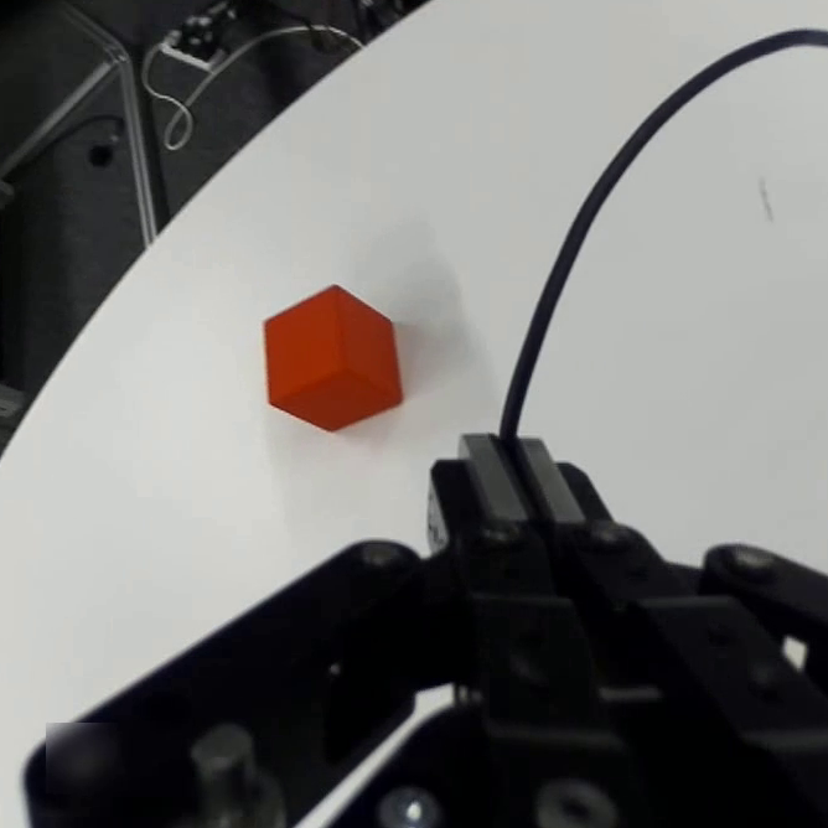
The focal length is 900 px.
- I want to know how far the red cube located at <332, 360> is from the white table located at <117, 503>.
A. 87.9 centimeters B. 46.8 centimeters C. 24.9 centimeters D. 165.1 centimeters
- C. 24.9 centimeters
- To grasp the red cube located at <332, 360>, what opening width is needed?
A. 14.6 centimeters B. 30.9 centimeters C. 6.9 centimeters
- C. 6.9 centimeters
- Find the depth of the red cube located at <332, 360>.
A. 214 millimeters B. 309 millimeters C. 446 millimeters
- C. 446 millimeters
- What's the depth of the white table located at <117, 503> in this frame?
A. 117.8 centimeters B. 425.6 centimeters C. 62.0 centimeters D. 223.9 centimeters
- C. 62.0 centimeters
